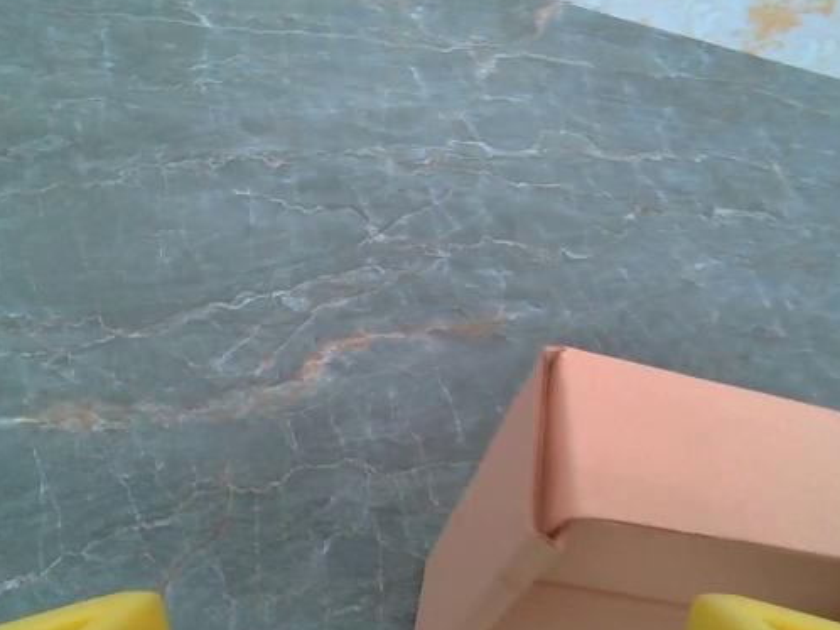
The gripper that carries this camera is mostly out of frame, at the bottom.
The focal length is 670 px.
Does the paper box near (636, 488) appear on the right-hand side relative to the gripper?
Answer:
Yep
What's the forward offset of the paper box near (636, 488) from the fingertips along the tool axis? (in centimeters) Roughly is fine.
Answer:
2 centimeters
